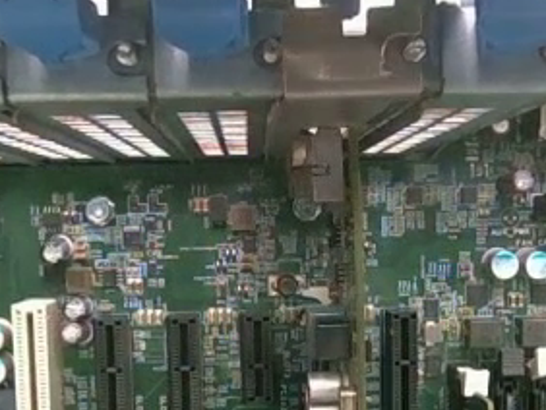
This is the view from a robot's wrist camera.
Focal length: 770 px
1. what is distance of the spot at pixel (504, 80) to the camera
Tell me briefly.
The range from the camera to the spot at pixel (504, 80) is 0.111 m.
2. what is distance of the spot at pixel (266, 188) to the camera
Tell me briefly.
The range from the camera to the spot at pixel (266, 188) is 0.219 m.
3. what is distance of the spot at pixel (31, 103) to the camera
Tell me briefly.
The range from the camera to the spot at pixel (31, 103) is 0.112 m.
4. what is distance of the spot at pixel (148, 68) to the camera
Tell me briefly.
The range from the camera to the spot at pixel (148, 68) is 0.110 m.
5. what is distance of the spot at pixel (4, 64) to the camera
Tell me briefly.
The range from the camera to the spot at pixel (4, 64) is 0.110 m.
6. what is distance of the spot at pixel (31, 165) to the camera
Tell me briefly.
The range from the camera to the spot at pixel (31, 165) is 0.218 m.
